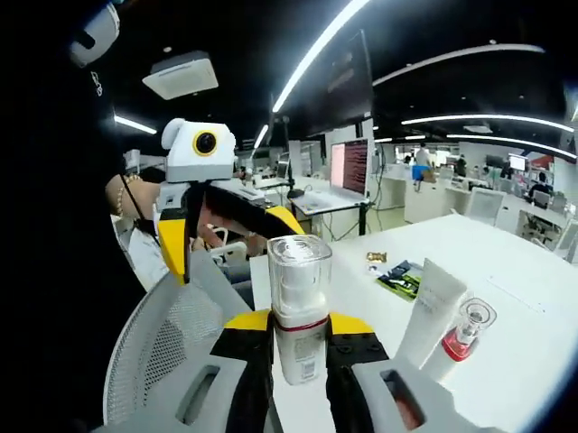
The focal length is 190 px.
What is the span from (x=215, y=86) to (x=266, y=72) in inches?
36.21

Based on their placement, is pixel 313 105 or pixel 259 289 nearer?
pixel 259 289

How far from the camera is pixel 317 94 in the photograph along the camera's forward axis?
0.796 m

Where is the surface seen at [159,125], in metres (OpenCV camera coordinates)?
(-3.764, -2.646, 3.509)

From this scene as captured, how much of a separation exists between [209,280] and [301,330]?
26.3 centimetres

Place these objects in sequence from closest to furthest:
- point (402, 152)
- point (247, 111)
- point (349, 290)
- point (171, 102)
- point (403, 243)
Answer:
1. point (349, 290)
2. point (403, 243)
3. point (171, 102)
4. point (247, 111)
5. point (402, 152)

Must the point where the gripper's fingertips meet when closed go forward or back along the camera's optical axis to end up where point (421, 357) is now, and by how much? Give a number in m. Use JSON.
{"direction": "forward", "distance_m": 0.019}

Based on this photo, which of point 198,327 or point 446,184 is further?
point 446,184

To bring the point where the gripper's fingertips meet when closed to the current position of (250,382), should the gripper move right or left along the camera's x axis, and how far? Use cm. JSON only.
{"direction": "left", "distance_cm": 2.8}

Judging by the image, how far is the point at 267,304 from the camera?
393 mm

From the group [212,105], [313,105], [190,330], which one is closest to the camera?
[190,330]

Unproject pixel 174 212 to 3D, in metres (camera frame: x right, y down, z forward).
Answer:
(-0.102, -0.010, 0.130)

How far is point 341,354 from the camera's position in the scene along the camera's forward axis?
0.217 feet

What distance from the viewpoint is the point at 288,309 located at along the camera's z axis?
8.7 centimetres

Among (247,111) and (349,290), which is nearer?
(349,290)

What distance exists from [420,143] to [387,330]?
644.0 centimetres

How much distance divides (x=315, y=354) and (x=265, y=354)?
2.06 inches

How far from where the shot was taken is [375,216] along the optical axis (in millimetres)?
3340

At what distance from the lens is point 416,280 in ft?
1.328

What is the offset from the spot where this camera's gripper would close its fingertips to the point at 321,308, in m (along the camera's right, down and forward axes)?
(-0.001, -0.013, -0.037)

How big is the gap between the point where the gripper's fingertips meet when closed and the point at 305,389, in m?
0.190

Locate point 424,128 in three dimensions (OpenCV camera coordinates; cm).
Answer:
(388.0, -305.0, 452.7)

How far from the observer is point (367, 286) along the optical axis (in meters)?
0.423

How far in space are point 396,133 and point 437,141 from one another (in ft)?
5.121

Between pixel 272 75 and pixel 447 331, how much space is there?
377.3 cm

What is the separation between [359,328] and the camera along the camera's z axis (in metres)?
0.085

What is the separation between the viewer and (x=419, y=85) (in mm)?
2377
